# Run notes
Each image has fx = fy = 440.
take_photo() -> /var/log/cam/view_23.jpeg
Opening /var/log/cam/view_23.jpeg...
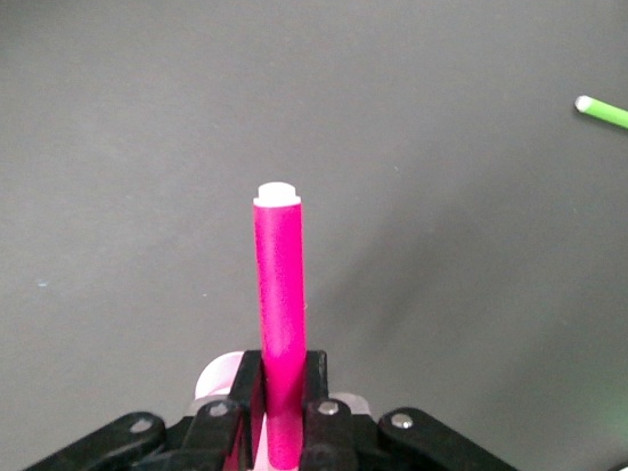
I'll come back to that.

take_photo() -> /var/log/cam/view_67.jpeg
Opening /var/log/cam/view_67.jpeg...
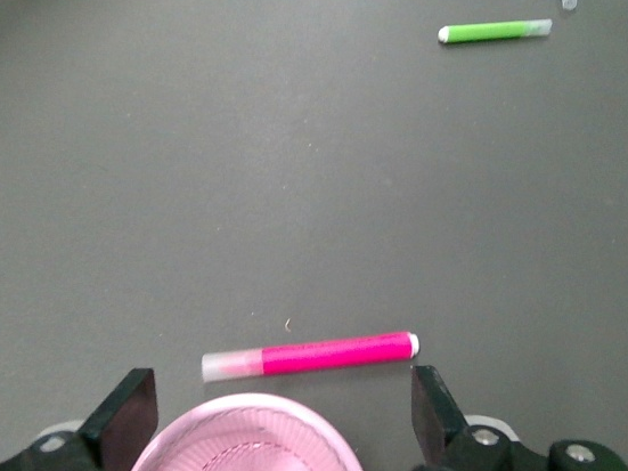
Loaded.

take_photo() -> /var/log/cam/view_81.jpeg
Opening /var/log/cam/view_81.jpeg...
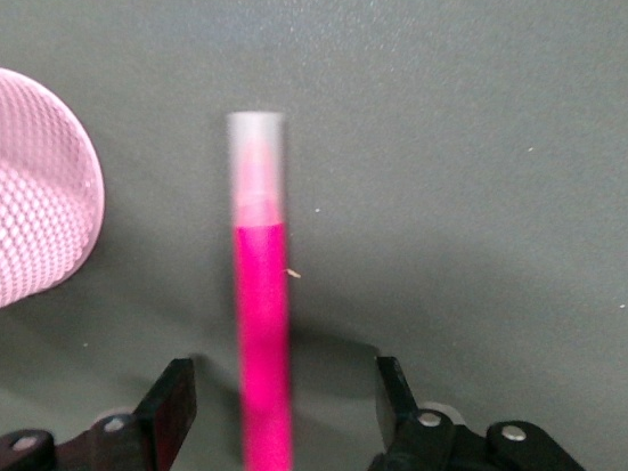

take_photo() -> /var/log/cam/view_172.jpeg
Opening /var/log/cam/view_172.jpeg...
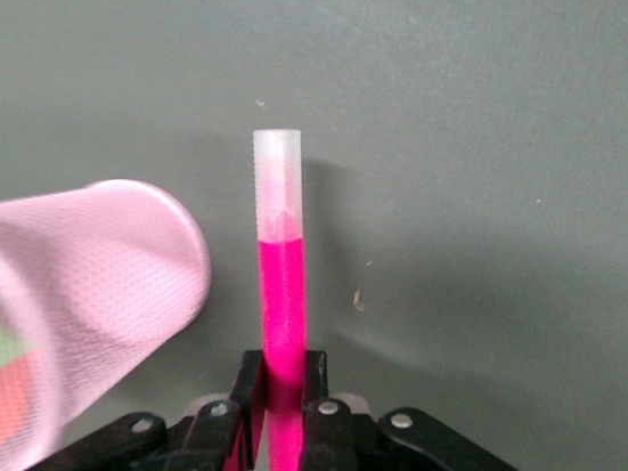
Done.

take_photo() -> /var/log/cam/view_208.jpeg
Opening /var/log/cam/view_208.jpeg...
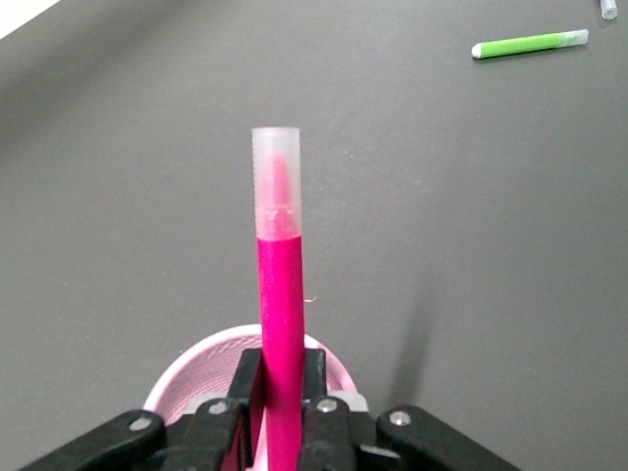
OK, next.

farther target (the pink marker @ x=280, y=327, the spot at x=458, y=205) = The spot at x=458, y=205.
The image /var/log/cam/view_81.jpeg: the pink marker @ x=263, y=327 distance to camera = 0.15 m.
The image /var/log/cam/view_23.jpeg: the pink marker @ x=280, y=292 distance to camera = 0.14 m.
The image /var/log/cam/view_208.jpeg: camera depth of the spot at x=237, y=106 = 0.46 m.
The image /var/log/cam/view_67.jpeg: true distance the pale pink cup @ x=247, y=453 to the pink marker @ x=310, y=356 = 0.06 m.
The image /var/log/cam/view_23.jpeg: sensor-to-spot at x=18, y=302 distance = 0.40 m.
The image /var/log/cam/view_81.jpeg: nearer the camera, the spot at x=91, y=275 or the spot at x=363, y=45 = The spot at x=363, y=45.
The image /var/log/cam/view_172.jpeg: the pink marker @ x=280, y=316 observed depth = 0.14 m.
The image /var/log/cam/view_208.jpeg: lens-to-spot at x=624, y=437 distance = 0.25 m.
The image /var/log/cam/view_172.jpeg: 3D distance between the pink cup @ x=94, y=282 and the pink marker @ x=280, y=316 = 0.06 m.
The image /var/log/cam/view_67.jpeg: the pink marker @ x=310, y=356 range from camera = 0.27 m.
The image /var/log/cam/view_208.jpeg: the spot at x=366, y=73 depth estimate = 0.48 m.
